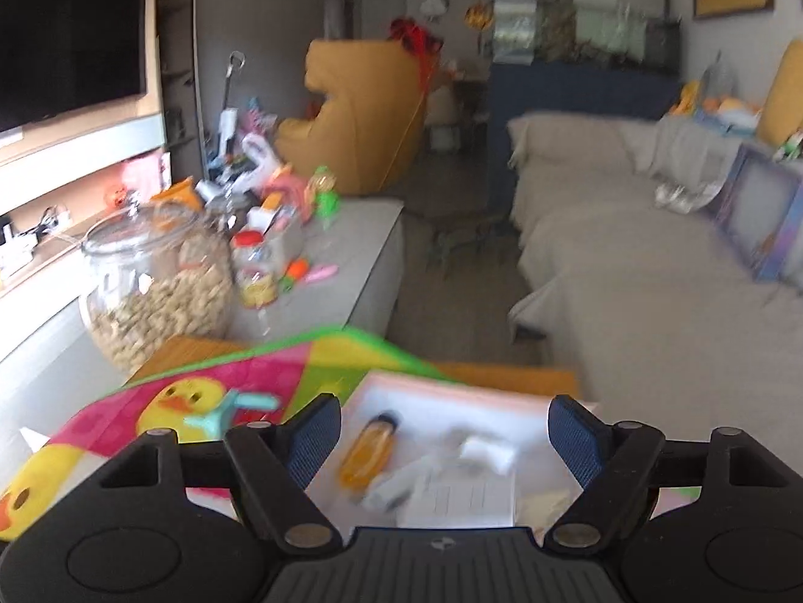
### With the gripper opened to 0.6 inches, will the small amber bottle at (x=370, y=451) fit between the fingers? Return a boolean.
False

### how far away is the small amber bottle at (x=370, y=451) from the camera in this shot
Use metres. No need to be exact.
0.35 metres.

